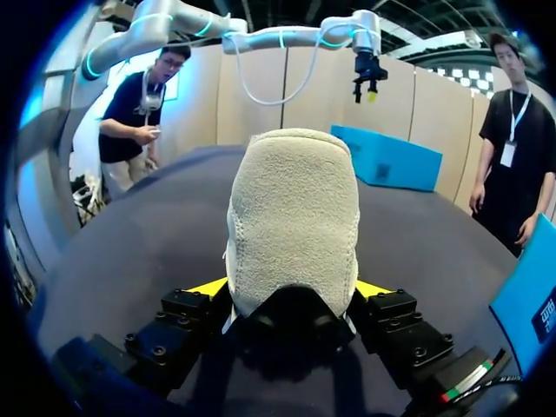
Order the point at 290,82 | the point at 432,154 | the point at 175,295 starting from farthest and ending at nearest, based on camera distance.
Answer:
the point at 290,82
the point at 432,154
the point at 175,295

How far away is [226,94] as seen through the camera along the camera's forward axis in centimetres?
155.0

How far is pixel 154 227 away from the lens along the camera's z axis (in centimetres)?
21.8

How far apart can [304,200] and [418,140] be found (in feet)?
7.220

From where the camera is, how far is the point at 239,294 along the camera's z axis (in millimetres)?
83

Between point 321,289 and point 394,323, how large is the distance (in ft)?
0.133

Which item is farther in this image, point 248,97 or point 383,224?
point 248,97

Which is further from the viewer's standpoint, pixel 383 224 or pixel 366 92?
pixel 366 92

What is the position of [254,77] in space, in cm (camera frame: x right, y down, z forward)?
(-33.9, -130.2, 137.7)

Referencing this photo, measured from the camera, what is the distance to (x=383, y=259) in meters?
0.202

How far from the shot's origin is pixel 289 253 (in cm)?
8.2

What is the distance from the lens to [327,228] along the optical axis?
0.085m

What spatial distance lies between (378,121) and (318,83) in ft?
2.414

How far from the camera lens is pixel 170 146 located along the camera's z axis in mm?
1612

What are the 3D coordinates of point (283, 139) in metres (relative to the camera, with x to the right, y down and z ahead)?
(-0.003, -0.037, 0.086)

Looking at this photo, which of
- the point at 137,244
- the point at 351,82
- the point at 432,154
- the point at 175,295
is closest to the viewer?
the point at 175,295

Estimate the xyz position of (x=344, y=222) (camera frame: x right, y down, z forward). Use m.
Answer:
(0.027, 0.005, 0.087)

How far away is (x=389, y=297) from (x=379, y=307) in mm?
13

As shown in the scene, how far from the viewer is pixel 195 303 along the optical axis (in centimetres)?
7.1

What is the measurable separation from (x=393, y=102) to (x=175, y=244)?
215.2 centimetres

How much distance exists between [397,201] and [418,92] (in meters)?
1.973

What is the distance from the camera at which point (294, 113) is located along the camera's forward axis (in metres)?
1.537
